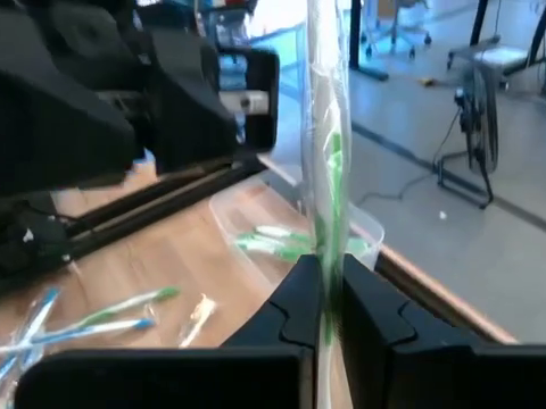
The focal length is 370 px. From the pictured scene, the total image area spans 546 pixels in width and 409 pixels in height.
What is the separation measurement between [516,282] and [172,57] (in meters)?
1.65

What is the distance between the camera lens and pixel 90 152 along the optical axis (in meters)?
0.09

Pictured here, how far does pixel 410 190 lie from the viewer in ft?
6.20

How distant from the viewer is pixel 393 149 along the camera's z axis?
2193mm

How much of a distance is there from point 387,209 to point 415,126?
870 millimetres

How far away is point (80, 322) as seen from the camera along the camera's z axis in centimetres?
44.6

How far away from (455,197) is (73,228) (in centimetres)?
175.2

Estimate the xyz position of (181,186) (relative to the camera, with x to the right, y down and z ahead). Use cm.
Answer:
(-15.3, -3.0, 63.0)

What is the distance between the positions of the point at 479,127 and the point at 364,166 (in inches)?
25.04

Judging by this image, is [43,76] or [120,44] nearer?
[43,76]

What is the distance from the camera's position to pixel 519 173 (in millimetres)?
1898

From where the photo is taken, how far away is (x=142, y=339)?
0.43 m

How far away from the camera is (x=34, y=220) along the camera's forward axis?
20.92 inches

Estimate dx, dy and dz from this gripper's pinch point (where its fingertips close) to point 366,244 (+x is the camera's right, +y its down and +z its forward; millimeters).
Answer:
(90, 28, 306)

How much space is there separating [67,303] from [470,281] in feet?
4.69

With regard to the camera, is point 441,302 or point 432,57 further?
point 432,57

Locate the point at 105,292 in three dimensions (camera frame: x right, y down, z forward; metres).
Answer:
(-0.215, 0.114, 0.485)

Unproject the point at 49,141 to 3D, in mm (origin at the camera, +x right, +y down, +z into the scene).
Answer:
(-59, -17, 100)

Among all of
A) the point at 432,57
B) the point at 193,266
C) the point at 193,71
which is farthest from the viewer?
the point at 432,57

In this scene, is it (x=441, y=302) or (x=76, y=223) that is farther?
(x=76, y=223)

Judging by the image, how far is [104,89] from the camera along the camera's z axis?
152 millimetres

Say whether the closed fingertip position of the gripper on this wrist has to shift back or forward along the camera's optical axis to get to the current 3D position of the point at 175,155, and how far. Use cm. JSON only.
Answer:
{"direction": "forward", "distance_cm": 2.7}

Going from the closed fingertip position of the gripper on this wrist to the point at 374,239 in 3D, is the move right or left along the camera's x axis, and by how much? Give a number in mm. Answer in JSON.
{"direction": "right", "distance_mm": 97}

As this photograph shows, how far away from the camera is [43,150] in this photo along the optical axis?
10.3 centimetres

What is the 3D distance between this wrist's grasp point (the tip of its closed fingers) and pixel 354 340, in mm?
35

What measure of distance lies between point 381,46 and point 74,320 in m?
3.81

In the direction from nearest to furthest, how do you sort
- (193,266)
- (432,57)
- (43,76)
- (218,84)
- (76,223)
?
(43,76), (218,84), (193,266), (76,223), (432,57)
